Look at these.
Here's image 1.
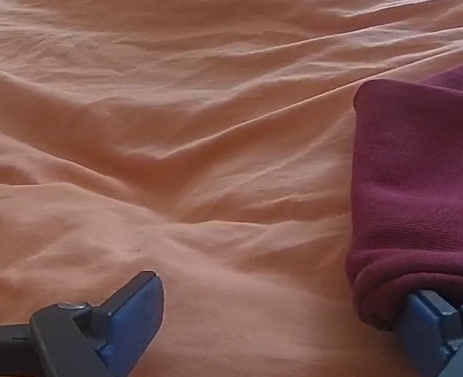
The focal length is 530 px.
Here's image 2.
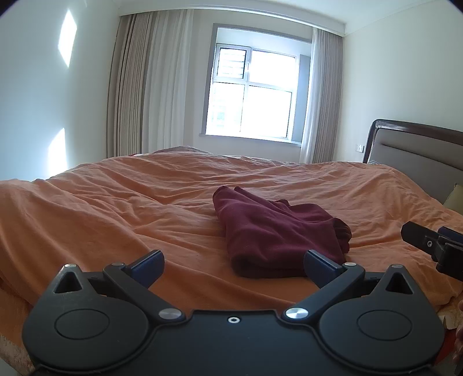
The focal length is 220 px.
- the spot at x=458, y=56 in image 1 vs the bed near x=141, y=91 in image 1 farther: the bed near x=141, y=91 in image 1
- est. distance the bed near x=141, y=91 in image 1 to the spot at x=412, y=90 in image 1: 0.18 m
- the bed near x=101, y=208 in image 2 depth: 0.41 m
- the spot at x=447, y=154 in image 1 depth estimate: 0.21 m
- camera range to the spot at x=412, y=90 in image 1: 0.24 m
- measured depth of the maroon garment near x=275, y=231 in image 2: 0.34 m
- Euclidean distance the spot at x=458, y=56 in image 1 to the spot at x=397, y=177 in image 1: 0.14 m
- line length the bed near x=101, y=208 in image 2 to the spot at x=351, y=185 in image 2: 0.87 m
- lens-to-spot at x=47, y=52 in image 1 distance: 0.40 m
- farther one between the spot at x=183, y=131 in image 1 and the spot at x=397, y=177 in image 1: the spot at x=183, y=131 in image 1
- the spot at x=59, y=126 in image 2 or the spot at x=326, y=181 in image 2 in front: the spot at x=326, y=181 in image 2
